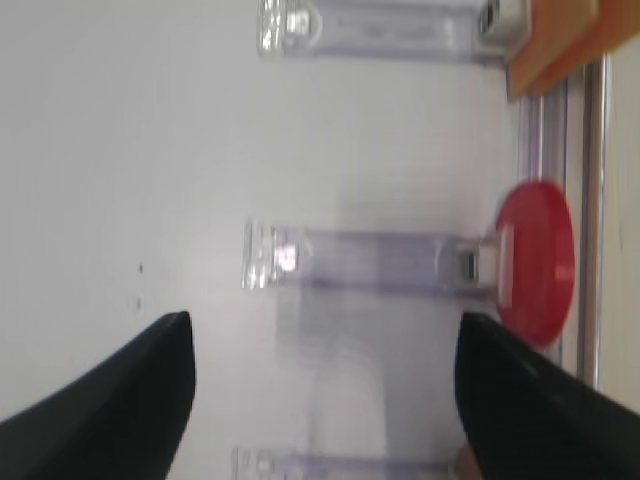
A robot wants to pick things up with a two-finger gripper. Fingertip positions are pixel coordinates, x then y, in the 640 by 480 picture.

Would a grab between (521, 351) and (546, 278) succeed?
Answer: No

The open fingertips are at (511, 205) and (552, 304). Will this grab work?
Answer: No

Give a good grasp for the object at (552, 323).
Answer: [[533, 174], [544, 355]]

